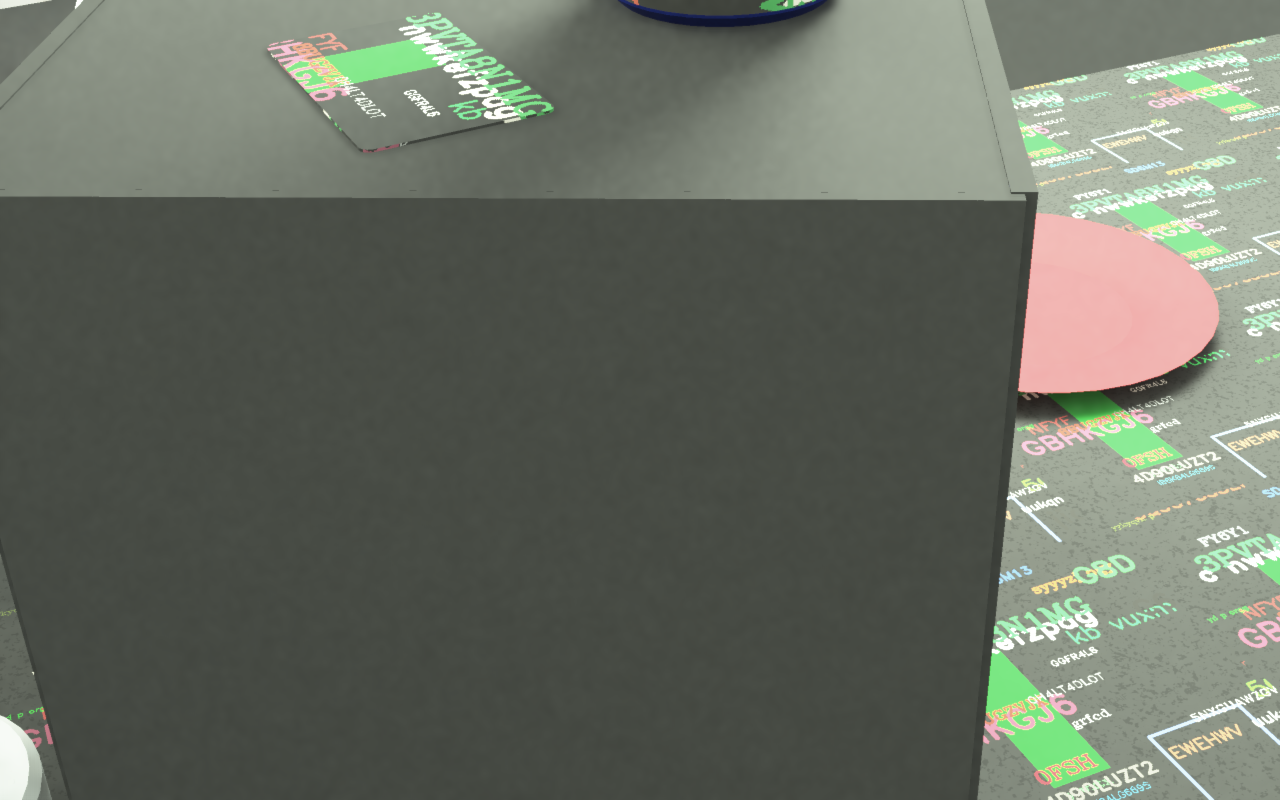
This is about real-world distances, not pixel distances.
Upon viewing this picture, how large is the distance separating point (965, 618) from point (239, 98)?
0.793 feet

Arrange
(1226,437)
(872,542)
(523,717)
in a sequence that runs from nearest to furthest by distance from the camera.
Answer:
(872,542) → (523,717) → (1226,437)

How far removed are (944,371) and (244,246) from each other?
17.5 cm

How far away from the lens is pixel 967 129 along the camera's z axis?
44.5 cm

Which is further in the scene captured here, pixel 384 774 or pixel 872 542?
pixel 384 774

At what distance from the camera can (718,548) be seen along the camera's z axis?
470 mm

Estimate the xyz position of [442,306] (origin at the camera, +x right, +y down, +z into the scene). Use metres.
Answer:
(-0.049, -0.023, 0.436)

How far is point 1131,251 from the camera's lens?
1053 mm

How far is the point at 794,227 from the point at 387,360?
0.109 metres

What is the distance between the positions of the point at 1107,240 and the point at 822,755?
63.6cm

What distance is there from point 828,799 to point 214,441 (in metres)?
0.205

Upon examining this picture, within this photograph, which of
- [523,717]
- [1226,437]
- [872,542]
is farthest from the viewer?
[1226,437]

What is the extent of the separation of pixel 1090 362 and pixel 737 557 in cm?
53.7

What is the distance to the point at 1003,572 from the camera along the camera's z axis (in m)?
0.815

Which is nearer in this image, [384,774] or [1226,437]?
[384,774]

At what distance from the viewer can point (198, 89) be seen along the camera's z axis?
0.483 meters

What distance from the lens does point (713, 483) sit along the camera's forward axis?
459 millimetres

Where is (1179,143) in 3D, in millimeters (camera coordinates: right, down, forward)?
(371, -177, 1212)

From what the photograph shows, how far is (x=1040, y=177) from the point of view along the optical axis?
117.3cm

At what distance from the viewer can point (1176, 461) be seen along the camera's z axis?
0.888m

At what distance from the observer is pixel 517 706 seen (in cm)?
50.5

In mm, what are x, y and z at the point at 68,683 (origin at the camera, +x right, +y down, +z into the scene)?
(-166, 83, 512)
